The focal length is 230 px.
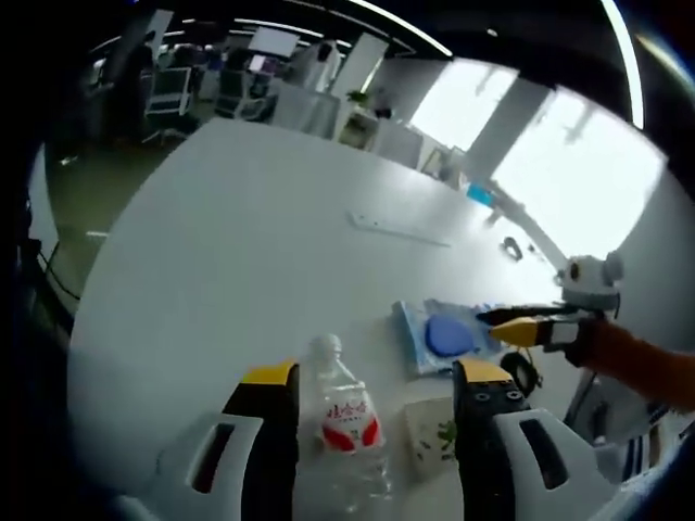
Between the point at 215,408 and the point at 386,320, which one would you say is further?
the point at 386,320

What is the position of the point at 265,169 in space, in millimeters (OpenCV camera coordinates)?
(-241, -226, 461)

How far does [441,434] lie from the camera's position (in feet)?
0.556

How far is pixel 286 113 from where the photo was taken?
1.072 meters

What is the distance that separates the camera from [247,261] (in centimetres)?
27.8

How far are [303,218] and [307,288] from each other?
0.510 feet

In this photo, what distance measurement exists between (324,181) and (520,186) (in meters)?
2.620

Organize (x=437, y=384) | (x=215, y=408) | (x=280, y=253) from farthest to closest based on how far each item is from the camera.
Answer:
(x=280, y=253), (x=437, y=384), (x=215, y=408)

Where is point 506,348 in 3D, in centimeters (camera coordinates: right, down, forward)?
(29.0, 17.3, 40.4)

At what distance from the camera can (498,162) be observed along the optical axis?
7.826ft

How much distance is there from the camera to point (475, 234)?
0.806m

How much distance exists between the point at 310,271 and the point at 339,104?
141.9 centimetres

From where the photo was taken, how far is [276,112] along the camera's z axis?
3.375 ft

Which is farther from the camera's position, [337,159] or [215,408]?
[337,159]

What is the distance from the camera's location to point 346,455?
133 mm

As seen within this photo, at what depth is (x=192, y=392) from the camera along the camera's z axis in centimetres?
14.2

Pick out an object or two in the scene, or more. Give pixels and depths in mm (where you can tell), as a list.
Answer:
- clear water bottle (348, 421)
- black coiled cable (526, 375)
- white power strip (397, 229): 531 mm
- paper cup (432, 436): 170 mm
- white table (239, 250): 283 mm

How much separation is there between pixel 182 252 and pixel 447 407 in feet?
1.189
